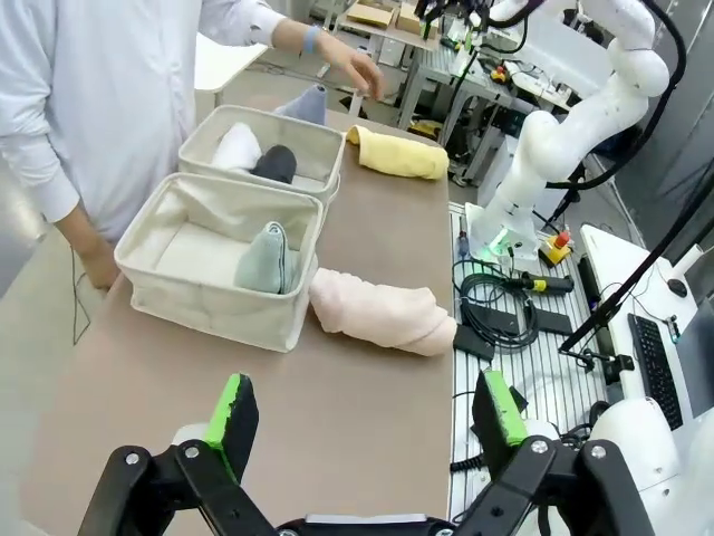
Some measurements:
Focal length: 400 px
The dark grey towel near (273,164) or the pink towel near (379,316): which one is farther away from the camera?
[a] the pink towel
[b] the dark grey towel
[b] the dark grey towel
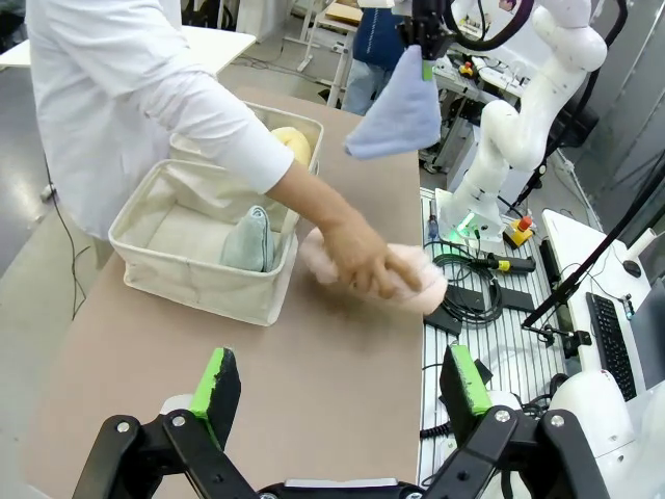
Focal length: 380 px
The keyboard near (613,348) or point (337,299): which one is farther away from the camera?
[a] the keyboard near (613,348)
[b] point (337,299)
[a] the keyboard near (613,348)
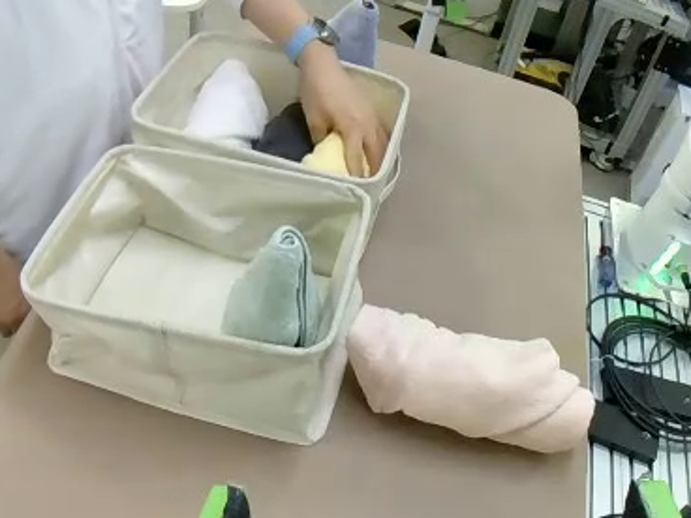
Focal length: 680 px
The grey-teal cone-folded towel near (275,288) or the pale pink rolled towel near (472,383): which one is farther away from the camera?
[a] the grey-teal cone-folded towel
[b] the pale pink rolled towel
[b] the pale pink rolled towel
